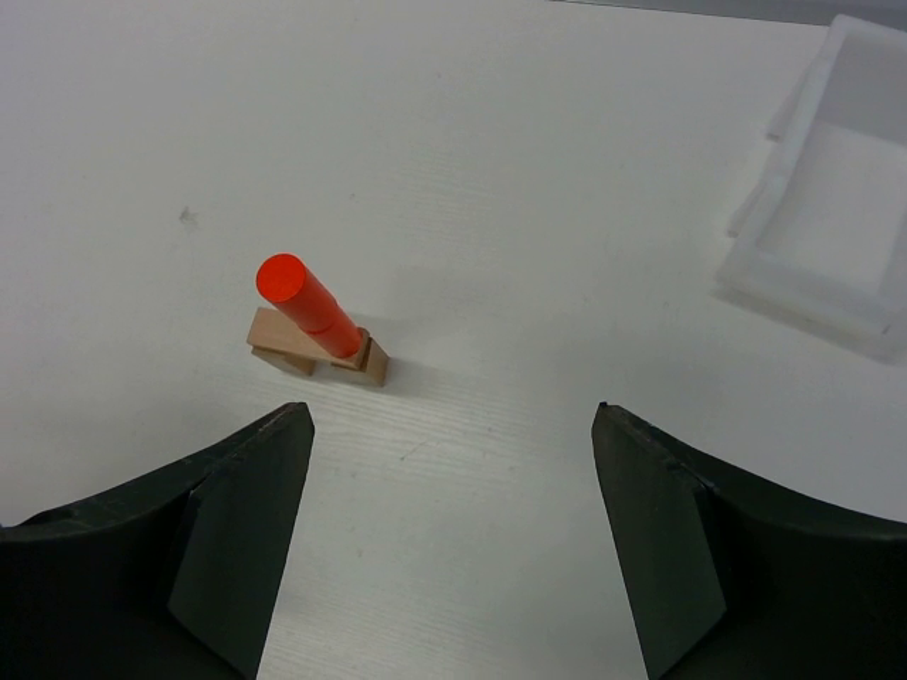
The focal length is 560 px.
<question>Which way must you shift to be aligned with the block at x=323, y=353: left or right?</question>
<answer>Left, no doubt.</answer>
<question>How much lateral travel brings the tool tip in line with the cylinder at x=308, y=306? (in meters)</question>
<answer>0.068 m to the left, roughly.</answer>
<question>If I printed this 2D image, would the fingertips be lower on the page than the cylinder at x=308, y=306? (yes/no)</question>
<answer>Yes.</answer>
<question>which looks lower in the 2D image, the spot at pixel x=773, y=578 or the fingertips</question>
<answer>The spot at pixel x=773, y=578 is lower in the 2D image.</answer>
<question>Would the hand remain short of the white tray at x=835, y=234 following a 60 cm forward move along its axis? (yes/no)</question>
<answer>no</answer>
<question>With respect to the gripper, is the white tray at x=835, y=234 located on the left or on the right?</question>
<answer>For the white tray at x=835, y=234, it's right.</answer>
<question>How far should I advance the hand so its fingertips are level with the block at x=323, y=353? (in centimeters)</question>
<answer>Roughly 13.7 cm ahead of the tips.</answer>
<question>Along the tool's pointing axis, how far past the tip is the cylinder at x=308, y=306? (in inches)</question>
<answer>Around 4.1 in to go.</answer>
